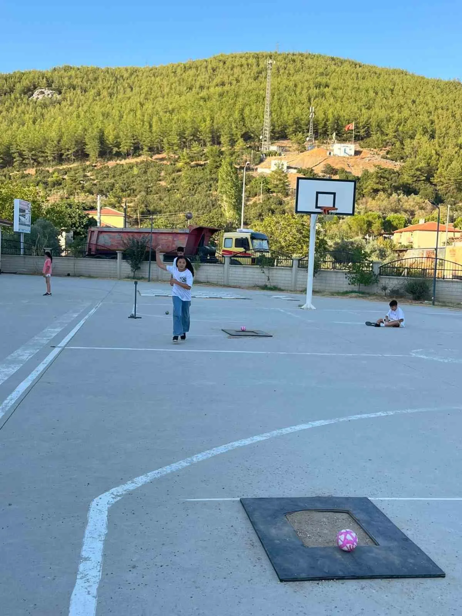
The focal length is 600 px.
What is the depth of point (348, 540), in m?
3.29
